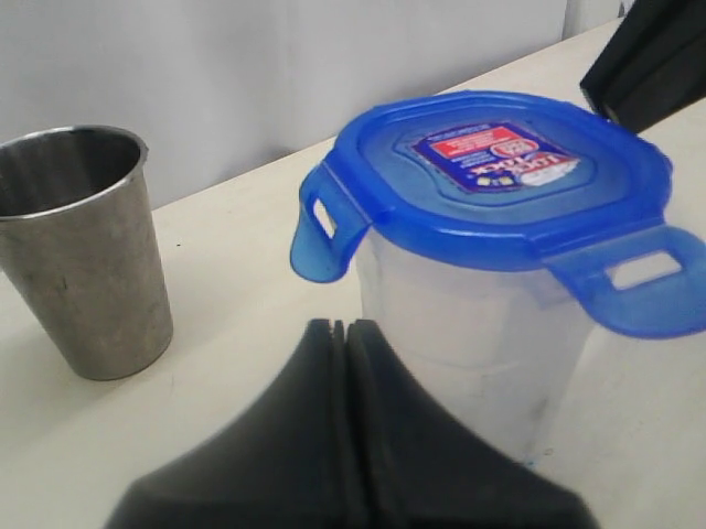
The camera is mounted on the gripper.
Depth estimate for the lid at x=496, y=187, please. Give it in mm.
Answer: 134 mm
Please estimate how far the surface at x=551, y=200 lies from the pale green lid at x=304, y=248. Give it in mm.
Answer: Not visible
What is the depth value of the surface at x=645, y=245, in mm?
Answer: 118 mm
